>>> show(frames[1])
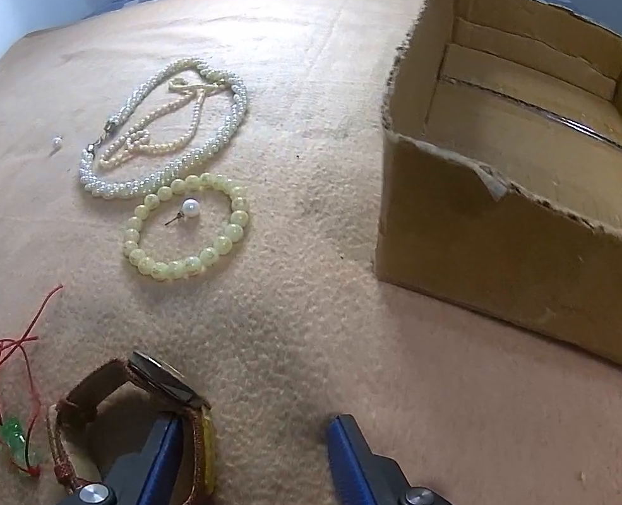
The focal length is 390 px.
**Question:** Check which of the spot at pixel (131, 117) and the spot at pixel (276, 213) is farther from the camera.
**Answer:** That would be the spot at pixel (131, 117).

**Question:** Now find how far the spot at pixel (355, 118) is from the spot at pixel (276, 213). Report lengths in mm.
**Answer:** I'd say 85 mm.

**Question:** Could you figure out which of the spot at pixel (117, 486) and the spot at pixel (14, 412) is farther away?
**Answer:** The spot at pixel (14, 412), it's more distant.

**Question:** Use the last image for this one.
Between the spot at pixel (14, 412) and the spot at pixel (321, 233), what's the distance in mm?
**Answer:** approx 155 mm

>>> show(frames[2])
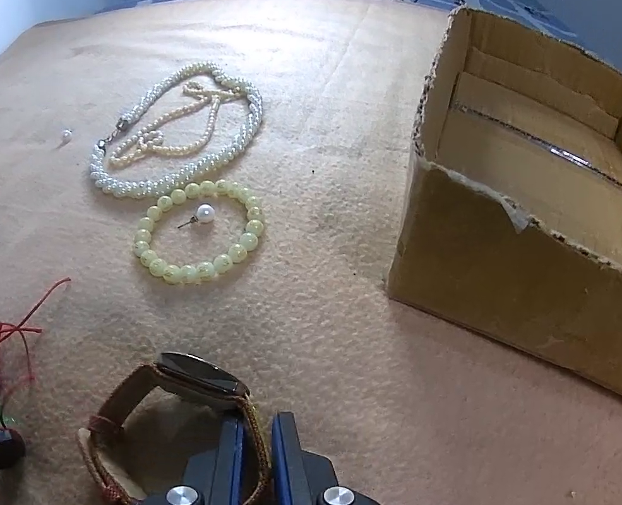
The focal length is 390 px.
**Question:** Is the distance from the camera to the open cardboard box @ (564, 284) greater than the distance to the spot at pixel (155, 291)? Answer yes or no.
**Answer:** no

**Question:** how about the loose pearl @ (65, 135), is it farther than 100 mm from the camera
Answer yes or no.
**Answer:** yes

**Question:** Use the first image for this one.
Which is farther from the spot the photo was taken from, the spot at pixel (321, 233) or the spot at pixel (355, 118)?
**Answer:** The spot at pixel (355, 118), I'd say.

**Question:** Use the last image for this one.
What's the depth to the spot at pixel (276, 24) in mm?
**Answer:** I'd say 367 mm.

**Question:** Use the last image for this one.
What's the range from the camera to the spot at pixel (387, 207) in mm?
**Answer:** I'd estimate 183 mm.

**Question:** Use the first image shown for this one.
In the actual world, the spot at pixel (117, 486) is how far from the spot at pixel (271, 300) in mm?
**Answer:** About 89 mm apart.

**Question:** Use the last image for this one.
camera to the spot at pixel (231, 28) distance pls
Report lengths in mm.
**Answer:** The camera is 364 mm from the spot at pixel (231, 28).

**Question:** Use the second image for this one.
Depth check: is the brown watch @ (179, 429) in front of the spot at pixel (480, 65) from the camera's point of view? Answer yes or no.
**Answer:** yes

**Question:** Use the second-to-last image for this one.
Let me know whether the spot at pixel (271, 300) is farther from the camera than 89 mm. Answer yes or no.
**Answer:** yes

